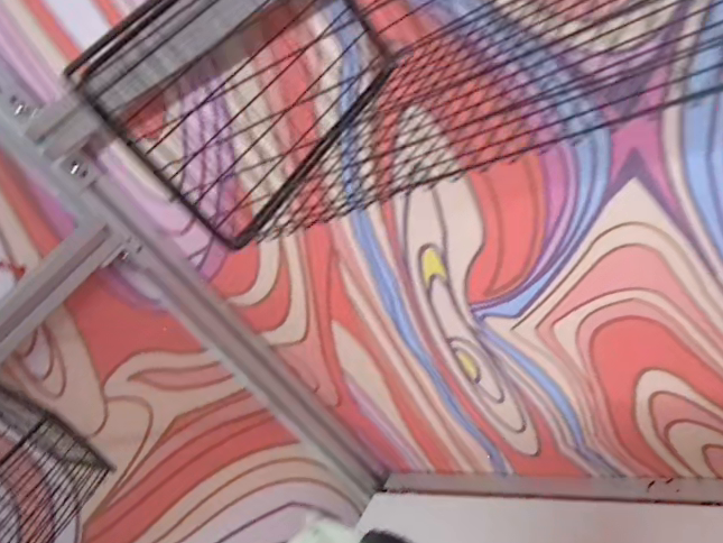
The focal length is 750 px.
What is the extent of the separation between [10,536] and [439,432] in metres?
0.382

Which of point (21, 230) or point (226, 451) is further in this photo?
point (226, 451)

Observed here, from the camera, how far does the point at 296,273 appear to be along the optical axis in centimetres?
74.1

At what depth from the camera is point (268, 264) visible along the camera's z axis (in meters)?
0.756

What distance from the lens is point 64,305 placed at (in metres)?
0.785

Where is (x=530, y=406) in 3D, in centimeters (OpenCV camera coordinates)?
(15.3, 11.4, 66.1)

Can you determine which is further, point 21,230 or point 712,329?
point 21,230

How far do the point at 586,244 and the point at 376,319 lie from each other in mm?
259

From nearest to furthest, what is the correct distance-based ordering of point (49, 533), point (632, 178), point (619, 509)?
point (632, 178), point (619, 509), point (49, 533)

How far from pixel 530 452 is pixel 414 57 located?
1.228 ft

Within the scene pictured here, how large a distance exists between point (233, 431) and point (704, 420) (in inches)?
19.95

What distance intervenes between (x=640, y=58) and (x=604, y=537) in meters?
0.369

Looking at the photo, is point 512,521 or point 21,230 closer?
point 512,521

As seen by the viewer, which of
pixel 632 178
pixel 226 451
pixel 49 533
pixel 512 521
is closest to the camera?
pixel 632 178

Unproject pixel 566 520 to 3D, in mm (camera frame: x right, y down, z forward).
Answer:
(182, 208, 636)

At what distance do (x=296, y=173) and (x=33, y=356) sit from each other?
31.9 cm

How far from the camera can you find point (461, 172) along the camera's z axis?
0.539m

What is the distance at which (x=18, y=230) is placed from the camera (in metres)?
0.776

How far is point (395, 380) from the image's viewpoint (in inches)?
30.19

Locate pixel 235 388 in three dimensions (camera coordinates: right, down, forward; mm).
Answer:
(-125, 122, 861)

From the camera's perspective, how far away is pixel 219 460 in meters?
0.835

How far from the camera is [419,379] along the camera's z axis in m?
0.740

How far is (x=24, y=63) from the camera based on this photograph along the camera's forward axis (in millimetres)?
755
